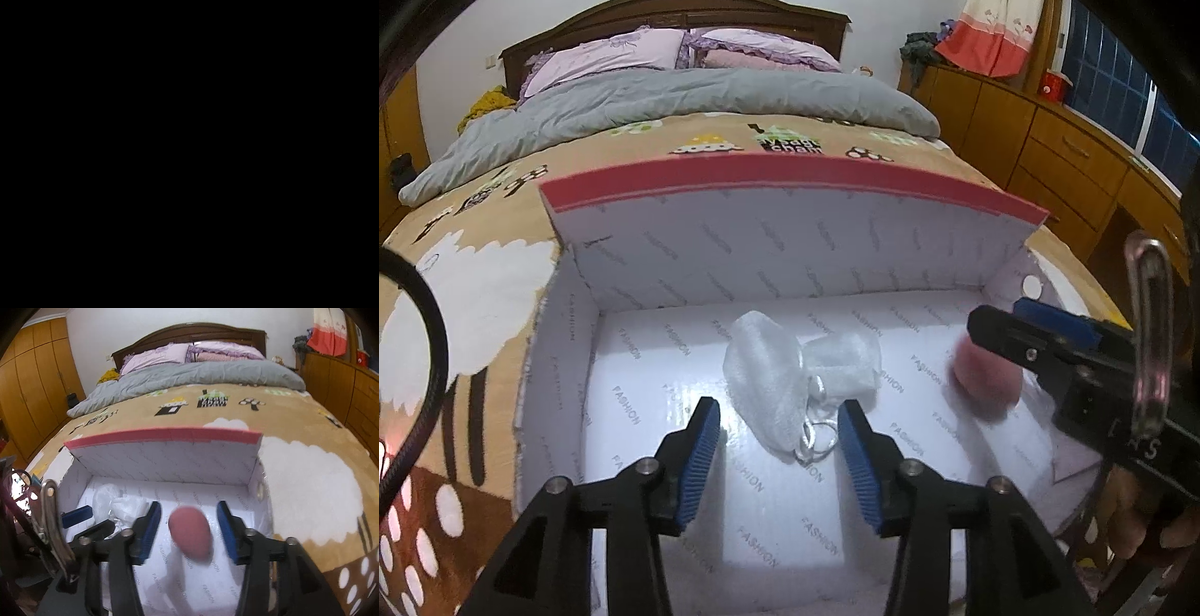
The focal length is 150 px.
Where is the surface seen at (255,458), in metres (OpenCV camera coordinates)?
(0.059, -0.008, 0.122)

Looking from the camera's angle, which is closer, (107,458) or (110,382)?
(107,458)

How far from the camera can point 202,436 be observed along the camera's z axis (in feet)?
0.39

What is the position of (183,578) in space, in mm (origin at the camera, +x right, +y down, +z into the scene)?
(-6, 110, 115)

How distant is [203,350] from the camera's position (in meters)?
0.99

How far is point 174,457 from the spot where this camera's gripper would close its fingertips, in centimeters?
5.4

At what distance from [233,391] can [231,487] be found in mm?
509

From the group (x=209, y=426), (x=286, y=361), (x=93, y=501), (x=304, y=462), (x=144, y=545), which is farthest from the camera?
(x=286, y=361)

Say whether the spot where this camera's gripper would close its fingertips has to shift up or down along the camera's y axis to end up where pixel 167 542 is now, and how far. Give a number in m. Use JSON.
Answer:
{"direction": "down", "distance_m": 0.045}

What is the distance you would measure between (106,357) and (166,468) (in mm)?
2482

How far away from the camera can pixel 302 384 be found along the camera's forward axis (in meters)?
0.51

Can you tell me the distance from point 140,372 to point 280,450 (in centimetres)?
127.0

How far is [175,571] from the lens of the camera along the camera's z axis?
120 millimetres

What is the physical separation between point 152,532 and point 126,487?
139mm

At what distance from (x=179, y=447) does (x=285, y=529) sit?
15.4cm

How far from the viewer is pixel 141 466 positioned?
180mm

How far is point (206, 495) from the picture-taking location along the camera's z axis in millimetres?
173

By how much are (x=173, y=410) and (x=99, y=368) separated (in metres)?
2.33

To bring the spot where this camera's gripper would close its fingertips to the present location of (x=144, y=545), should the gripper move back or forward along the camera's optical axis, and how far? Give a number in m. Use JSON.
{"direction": "back", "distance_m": 0.059}

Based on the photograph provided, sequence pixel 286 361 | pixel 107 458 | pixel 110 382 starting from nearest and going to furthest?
pixel 107 458, pixel 110 382, pixel 286 361

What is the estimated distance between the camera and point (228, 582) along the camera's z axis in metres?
0.10

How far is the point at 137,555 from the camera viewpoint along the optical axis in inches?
2.39

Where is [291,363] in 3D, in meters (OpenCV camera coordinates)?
(1.365, -1.389, 1.212)

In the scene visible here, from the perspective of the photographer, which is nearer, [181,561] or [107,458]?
[181,561]

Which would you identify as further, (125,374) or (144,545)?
(125,374)

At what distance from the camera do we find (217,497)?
0.17 m

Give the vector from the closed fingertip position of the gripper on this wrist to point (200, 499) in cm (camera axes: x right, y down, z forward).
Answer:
(1.2, 0.1, 4.2)
